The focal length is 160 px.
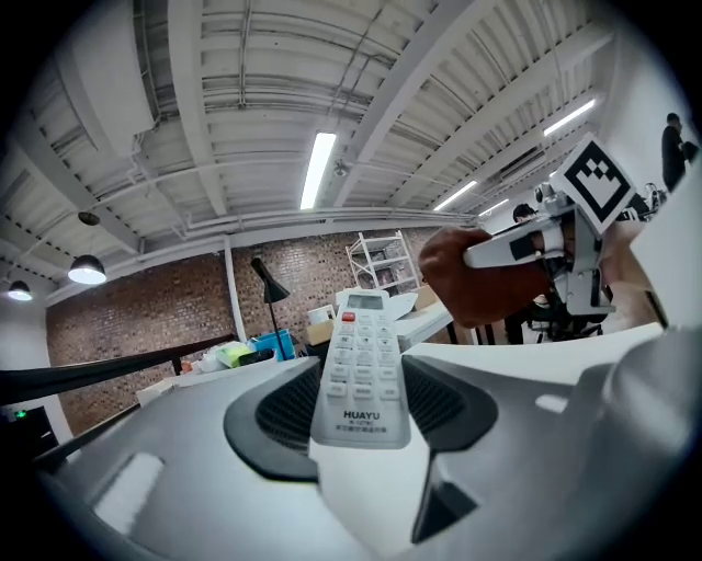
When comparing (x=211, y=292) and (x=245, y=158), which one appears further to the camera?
(x=211, y=292)

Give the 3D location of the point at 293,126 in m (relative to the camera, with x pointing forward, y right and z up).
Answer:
(1.435, -0.694, 1.707)

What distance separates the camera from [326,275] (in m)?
2.968

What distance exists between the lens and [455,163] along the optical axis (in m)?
2.770

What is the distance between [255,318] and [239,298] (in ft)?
1.310

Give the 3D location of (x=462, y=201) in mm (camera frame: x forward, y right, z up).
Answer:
(4277, 3278, 2302)

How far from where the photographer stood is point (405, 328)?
0.758 metres

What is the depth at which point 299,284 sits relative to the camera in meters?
2.742

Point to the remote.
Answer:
(363, 368)

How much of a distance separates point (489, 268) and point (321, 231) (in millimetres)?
3206

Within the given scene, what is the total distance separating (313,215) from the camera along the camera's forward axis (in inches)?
108.46

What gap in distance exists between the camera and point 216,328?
2042 millimetres

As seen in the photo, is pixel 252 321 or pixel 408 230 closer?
pixel 252 321

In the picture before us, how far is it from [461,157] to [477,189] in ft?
6.073

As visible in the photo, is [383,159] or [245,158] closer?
[245,158]

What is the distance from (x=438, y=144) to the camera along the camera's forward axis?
85.87 inches

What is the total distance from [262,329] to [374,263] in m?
2.067

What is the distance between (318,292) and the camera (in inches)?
111.75
